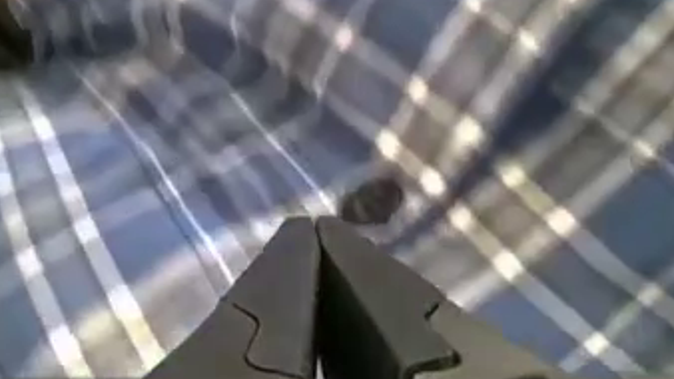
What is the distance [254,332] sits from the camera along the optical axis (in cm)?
6.7

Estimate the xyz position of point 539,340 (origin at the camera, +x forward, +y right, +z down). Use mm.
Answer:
(194, 55, 42)

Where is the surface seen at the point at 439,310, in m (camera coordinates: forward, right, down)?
(0.075, 0.011, 0.013)

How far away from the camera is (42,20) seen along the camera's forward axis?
11.60 inches

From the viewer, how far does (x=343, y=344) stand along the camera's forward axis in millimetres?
85

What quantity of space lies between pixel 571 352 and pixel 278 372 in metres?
0.151

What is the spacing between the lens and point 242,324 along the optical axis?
0.069 meters

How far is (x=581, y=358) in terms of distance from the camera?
19.0cm

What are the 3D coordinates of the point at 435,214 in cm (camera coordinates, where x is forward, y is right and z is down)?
(21.3, 3.0, 0.7)

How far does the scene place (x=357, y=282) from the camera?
81mm

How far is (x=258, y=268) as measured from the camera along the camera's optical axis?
3.30 inches

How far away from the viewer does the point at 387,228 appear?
21.4cm

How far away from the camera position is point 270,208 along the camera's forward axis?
0.226 meters
